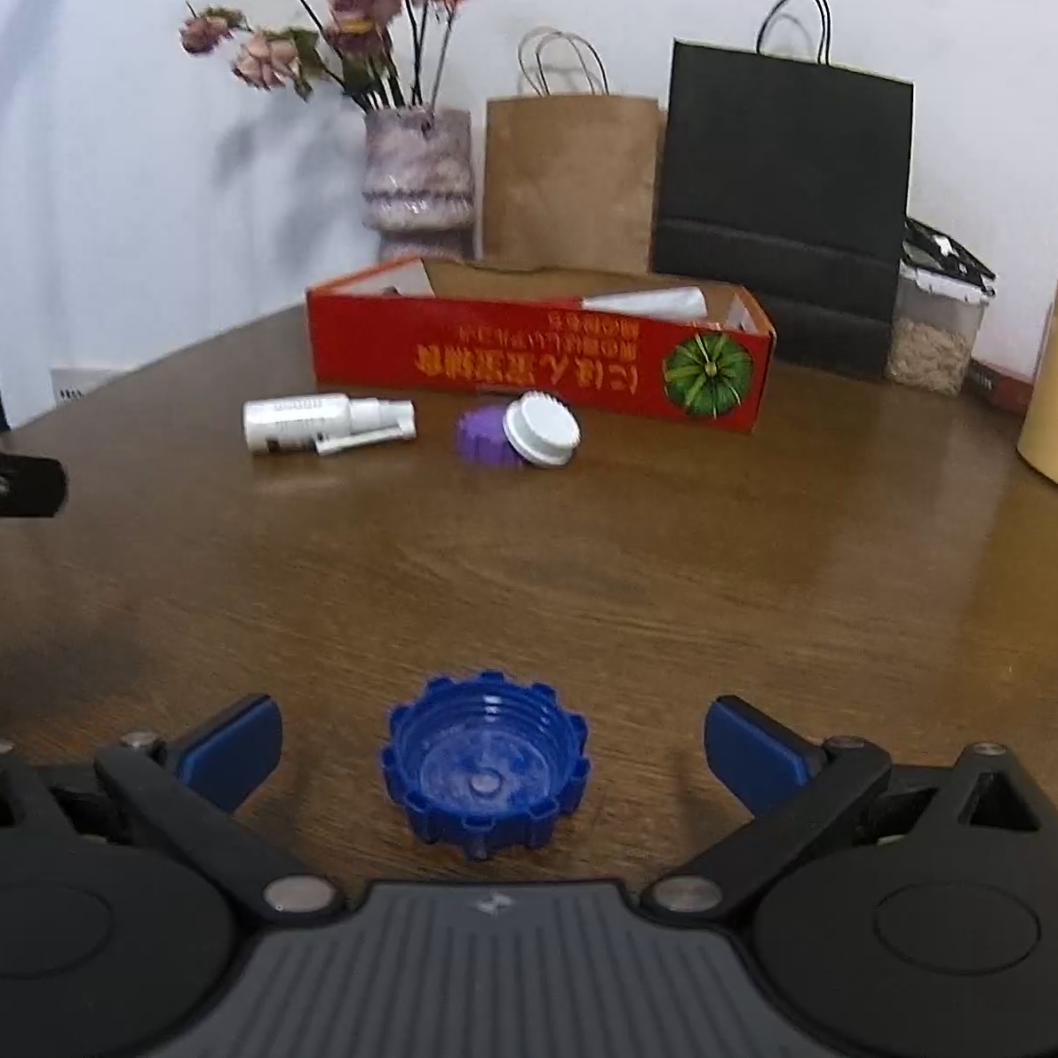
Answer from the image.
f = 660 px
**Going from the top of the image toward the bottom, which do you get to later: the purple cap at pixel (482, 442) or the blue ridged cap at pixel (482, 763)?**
the blue ridged cap

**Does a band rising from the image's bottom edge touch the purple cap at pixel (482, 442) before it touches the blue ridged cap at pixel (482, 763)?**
no

